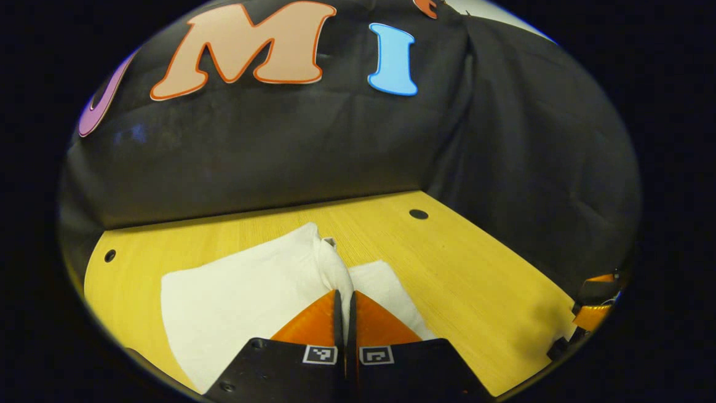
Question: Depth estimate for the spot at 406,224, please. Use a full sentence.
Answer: The camera sees the spot at 406,224 at a depth of 463 mm.

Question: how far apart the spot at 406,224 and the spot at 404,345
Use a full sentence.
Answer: The segment joining the spot at 406,224 and the spot at 404,345 has a length of 412 mm.

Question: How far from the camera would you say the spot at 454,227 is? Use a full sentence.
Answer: The camera sees the spot at 454,227 at a depth of 472 mm.

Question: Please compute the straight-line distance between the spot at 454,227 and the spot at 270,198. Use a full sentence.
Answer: The spot at 454,227 and the spot at 270,198 sit about 460 mm from each other.

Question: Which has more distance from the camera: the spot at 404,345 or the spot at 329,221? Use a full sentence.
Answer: Between the spot at 329,221 and the spot at 404,345, the object deeper in the scene is the spot at 329,221.

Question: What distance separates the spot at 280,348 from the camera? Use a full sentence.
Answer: Relative to the camera, the spot at 280,348 sits at a depth of 56 mm.

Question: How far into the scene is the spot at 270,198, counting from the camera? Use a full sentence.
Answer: The range from the camera to the spot at 270,198 is 402 mm.

